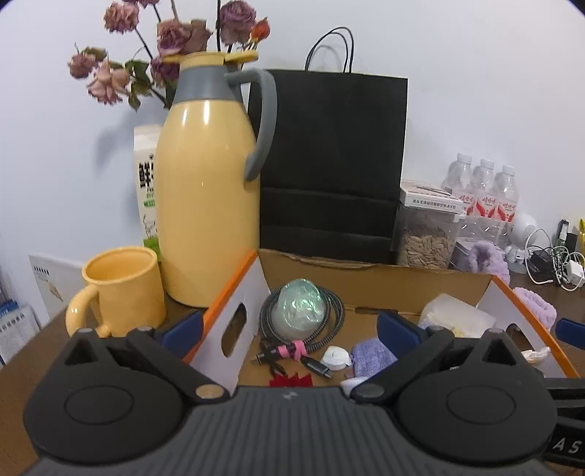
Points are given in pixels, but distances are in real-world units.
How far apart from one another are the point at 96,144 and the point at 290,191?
549 mm

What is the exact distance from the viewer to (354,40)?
415 mm

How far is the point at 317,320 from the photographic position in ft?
0.856

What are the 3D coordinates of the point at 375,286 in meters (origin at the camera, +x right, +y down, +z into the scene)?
(0.105, 0.053, 0.326)

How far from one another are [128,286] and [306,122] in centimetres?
33.9

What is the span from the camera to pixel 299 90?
383 millimetres

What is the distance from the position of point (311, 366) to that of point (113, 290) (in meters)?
0.210

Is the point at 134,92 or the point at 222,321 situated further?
the point at 134,92

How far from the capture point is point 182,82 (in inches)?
10.37

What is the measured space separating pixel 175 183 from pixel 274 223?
0.678 feet

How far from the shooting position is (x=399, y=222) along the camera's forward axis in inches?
17.19

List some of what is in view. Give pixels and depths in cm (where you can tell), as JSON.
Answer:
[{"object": "bottle", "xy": [302, 309], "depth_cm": 26.4}, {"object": "coiled cable", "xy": [336, 311]}, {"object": "box", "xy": [373, 282], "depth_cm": 32.4}]

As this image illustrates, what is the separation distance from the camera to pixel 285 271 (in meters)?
0.337

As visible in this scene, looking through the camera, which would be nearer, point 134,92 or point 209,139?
point 209,139

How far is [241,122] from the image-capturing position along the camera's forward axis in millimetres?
288

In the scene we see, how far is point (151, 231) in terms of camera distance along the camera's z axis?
1.344ft

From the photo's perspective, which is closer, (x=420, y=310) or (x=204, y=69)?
(x=204, y=69)

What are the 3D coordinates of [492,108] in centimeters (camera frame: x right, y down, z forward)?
(43.7, -29.4, 41.6)
